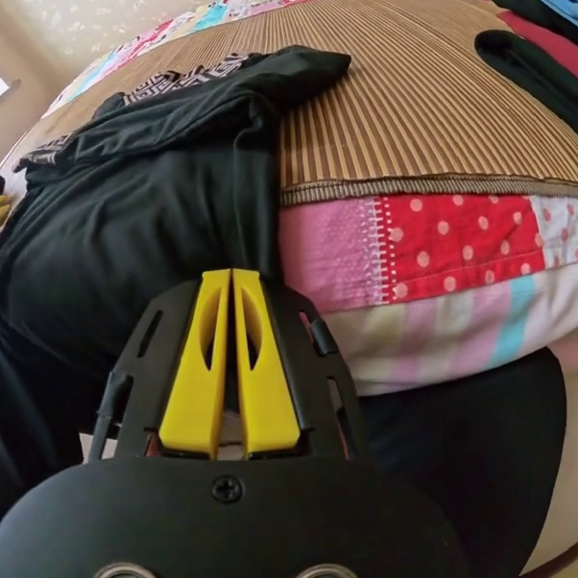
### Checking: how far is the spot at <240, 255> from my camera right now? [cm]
19.1 centimetres.

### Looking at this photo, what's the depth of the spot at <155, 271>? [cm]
20.3 centimetres.

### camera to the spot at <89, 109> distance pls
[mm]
520 millimetres.

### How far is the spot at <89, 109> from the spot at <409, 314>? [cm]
89.2 centimetres.

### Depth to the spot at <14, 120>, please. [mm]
991 millimetres.

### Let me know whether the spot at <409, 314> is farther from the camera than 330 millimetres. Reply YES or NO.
NO.

